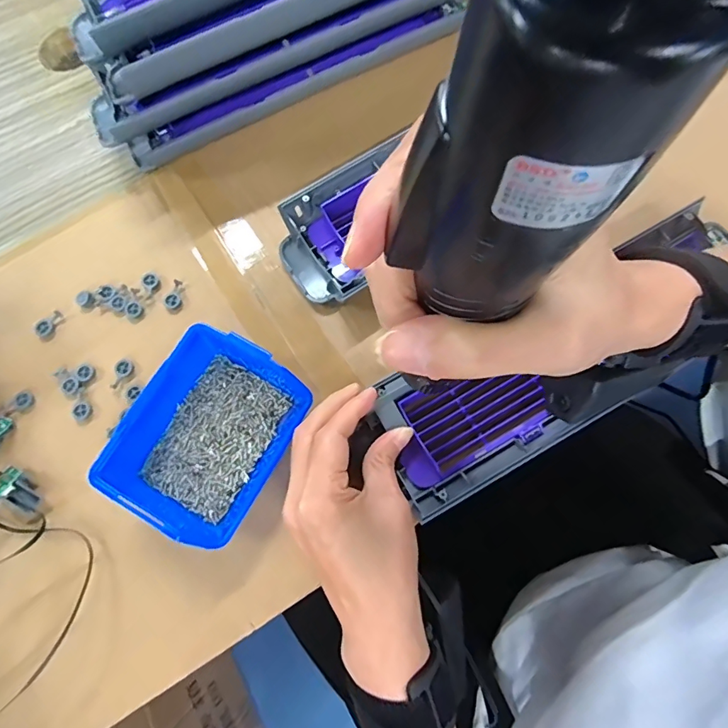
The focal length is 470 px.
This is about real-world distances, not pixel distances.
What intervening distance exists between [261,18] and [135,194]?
15.5 centimetres

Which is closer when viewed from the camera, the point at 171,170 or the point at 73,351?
the point at 73,351

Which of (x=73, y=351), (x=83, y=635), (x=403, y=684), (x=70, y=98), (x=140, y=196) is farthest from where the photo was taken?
(x=70, y=98)

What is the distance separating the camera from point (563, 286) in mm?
140

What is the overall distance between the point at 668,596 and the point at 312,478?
9.76 inches

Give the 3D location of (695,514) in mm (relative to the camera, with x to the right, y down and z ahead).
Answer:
(324, 147, 456)

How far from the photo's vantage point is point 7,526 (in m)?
0.294

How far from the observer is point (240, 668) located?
894 millimetres

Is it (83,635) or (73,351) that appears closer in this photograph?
(83,635)

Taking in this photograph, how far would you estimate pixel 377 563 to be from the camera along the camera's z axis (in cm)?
23.0

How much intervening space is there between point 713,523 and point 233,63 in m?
0.575

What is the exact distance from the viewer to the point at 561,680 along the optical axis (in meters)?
0.307

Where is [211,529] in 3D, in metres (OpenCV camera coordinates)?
(-0.090, 0.098, 0.274)

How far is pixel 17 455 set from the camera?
307mm

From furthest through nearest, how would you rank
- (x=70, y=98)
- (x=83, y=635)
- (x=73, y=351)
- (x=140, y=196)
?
(x=70, y=98) > (x=140, y=196) > (x=73, y=351) > (x=83, y=635)

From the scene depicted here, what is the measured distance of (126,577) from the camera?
28.5 centimetres

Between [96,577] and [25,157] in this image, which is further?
[25,157]

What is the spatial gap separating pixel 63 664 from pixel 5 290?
255mm

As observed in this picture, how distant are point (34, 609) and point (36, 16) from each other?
499 mm

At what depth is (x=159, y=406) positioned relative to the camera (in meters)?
0.282

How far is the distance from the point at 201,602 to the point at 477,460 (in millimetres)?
188

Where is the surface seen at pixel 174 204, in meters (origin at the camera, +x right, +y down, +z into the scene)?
(-0.147, -0.123, 0.360)

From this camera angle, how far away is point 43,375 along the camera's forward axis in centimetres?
32.2
